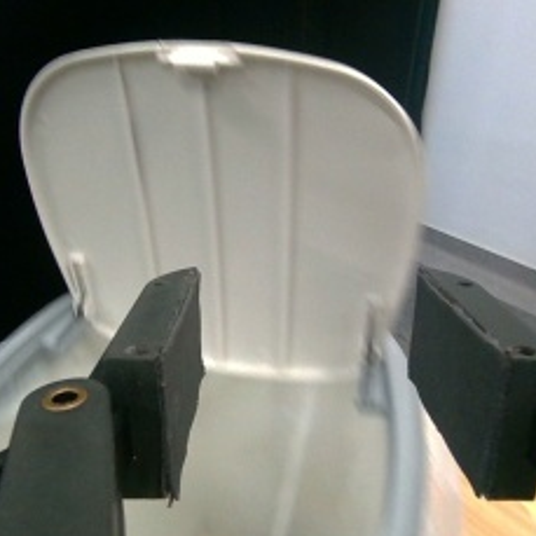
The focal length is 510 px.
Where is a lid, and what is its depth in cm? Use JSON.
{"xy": [225, 157], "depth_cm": 19.9}
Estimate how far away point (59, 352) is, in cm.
25.0
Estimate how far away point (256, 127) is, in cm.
18.8
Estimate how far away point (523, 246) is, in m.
1.669
